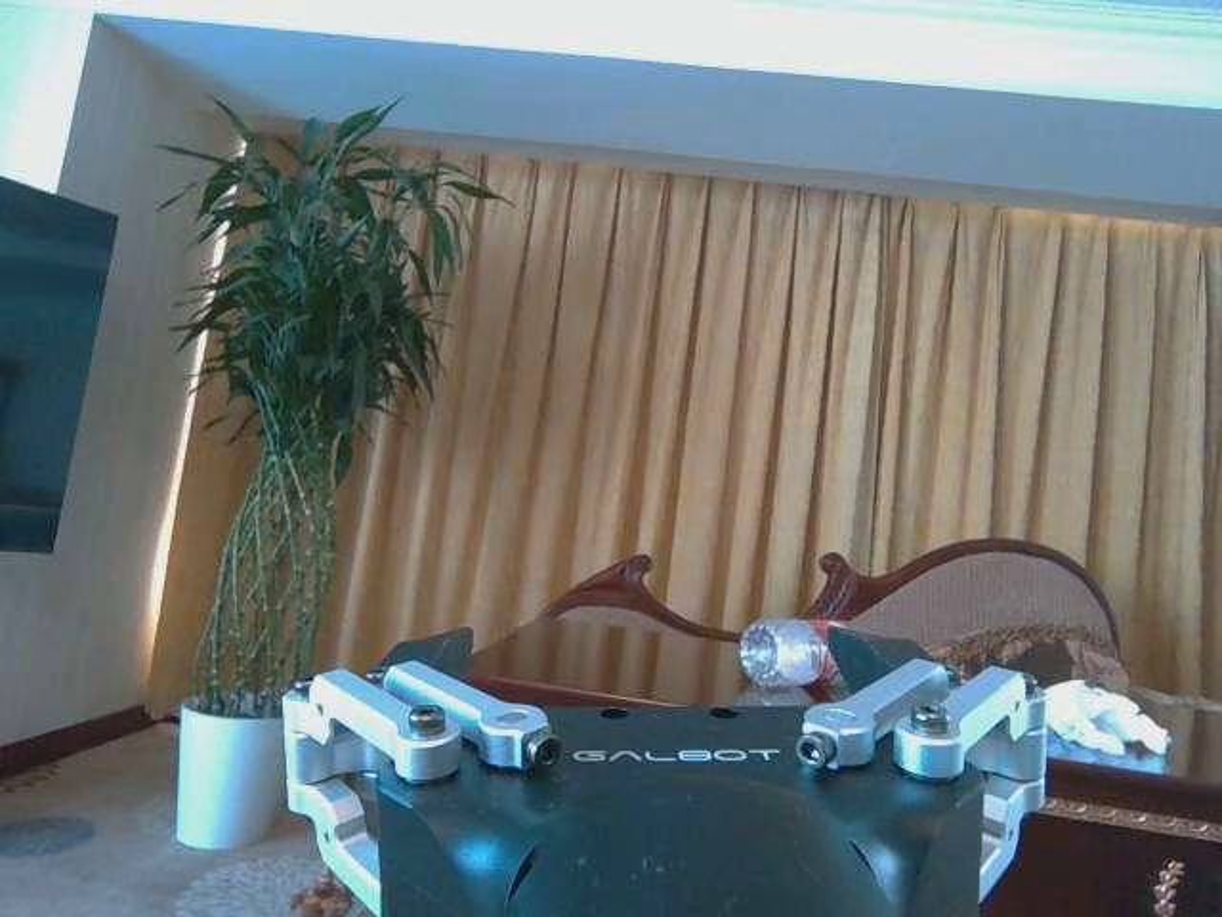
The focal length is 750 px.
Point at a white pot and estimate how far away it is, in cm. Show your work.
Position in the image: (231, 755)
Edge pixels: (230, 847), (234, 718)
Size in pixels = √((234 − 230)² + (847 − 718)²) = 129 px
Physical size ≈ 34.3 cm
Depth = focal length × physical size / size in pixels = 750 × 34.3 / 129 = 199.4 cm
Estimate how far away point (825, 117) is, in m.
2.23
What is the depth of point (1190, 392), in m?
2.66
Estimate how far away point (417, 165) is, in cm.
286.9
